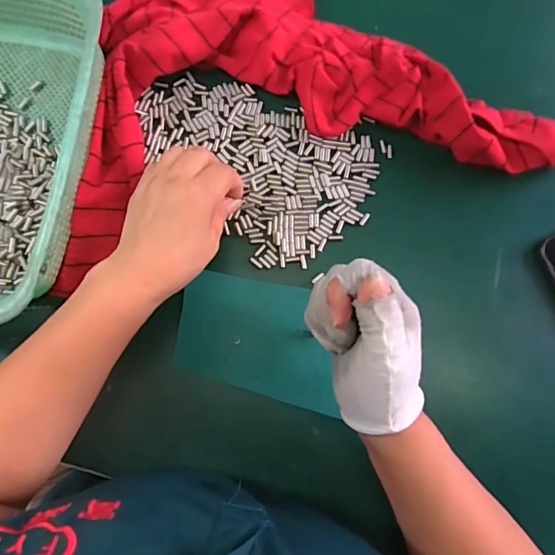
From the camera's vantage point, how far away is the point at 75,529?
0.227m

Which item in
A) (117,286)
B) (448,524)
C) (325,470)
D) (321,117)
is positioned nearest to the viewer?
(448,524)

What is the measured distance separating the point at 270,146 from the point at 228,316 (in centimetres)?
16.5

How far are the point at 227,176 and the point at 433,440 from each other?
25.5 cm

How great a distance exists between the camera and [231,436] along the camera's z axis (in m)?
0.390

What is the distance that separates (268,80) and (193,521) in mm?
369

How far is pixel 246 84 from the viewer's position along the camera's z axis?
443 millimetres

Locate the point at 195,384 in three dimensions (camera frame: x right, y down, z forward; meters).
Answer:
(-0.071, 0.093, 0.398)

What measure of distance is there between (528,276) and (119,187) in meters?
0.377

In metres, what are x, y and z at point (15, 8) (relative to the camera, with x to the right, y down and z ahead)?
(-0.234, -0.241, 0.419)

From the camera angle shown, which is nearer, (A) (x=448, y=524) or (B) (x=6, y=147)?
(A) (x=448, y=524)

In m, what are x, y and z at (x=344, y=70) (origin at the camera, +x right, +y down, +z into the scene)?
(0.062, -0.192, 0.418)

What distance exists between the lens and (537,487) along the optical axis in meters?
0.392

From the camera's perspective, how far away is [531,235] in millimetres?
417

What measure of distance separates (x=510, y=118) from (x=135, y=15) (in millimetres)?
362

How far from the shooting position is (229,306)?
0.412 metres

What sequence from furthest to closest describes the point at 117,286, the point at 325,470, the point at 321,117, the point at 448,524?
the point at 321,117, the point at 325,470, the point at 117,286, the point at 448,524

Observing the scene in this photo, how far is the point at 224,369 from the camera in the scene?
403 millimetres

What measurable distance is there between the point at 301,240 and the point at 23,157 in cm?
26.6

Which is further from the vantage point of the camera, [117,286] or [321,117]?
[321,117]

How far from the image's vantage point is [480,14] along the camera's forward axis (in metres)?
0.575

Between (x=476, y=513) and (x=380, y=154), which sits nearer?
(x=476, y=513)

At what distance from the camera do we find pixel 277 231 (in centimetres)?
41.7
